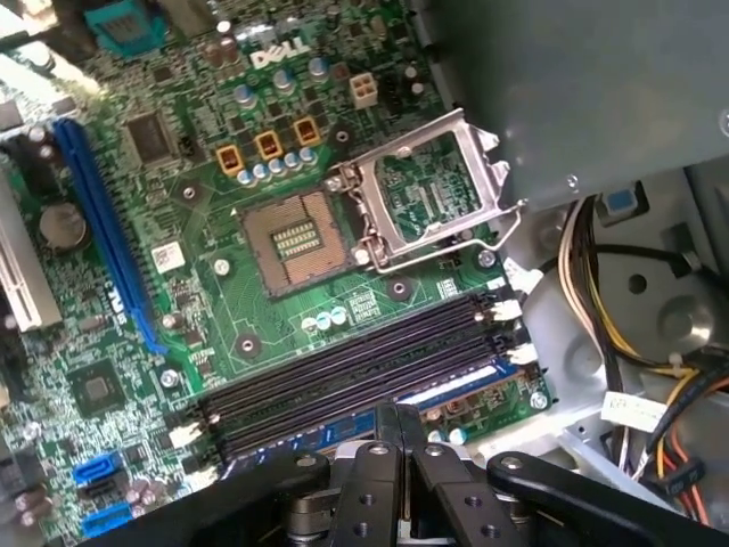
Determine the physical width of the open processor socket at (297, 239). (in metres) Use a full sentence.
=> The span of the open processor socket at (297, 239) from edge to edge is 0.039 metres.
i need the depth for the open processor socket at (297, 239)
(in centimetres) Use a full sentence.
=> From the viewpoint of this photo, the open processor socket at (297, 239) is 20.6 centimetres away.
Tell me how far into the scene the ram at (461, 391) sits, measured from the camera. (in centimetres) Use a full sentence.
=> The z-distance from the camera to the ram at (461, 391) is 18.1 centimetres.
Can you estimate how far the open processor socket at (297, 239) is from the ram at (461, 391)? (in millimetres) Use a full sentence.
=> The straight-line distance between the ram at (461, 391) and the open processor socket at (297, 239) is 98 millimetres.
